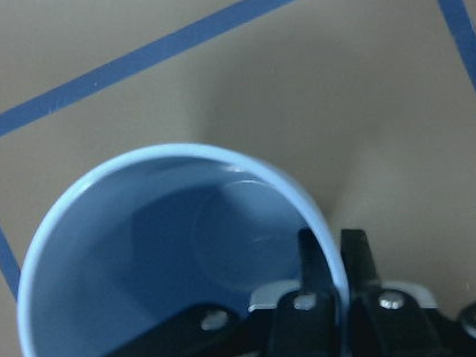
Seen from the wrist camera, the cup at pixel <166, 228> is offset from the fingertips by 6.2 centimetres to the left.
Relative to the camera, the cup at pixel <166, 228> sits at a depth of 20.3 centimetres.
